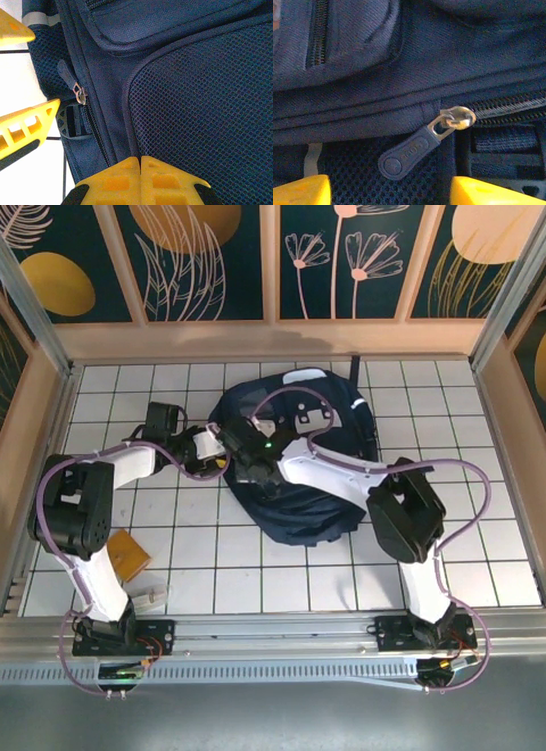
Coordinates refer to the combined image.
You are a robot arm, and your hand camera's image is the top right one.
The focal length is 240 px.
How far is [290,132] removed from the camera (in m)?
0.108

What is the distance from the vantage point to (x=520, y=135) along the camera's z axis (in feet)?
0.331

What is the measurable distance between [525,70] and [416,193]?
66 mm

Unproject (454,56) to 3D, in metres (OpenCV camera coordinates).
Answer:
(0.018, -0.019, 0.099)

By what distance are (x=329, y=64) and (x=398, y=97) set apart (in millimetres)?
32

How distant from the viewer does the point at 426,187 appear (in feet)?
0.339

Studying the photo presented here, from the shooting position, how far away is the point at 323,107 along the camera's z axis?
0.341 feet

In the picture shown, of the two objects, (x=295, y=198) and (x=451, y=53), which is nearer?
(x=295, y=198)

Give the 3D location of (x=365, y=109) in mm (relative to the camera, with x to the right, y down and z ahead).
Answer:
(-19, 3, 102)

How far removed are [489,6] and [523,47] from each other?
0.79 inches

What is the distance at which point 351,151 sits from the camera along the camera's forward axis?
11.4cm

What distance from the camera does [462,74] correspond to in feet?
0.310

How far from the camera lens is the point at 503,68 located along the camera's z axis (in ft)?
0.304

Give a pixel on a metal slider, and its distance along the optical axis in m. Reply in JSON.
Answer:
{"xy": [457, 117], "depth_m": 0.097}

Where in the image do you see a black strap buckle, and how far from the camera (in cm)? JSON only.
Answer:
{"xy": [508, 156], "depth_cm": 10.0}

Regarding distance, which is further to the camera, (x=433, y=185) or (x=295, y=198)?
(x=433, y=185)

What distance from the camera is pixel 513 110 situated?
9.6cm

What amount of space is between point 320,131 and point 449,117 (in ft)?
0.190
